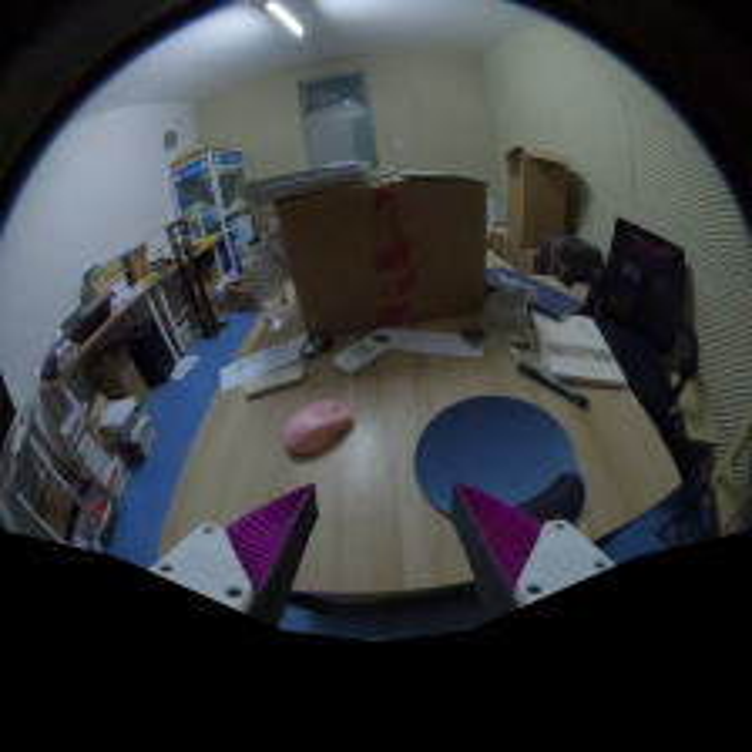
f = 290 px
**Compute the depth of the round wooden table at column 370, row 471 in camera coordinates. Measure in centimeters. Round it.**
37 cm

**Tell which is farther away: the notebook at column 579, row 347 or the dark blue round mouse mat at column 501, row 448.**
The notebook

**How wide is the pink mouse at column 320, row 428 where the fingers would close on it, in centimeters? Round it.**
7 cm

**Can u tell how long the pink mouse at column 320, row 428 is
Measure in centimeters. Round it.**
10 cm

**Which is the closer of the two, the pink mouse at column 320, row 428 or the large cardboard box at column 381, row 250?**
The pink mouse

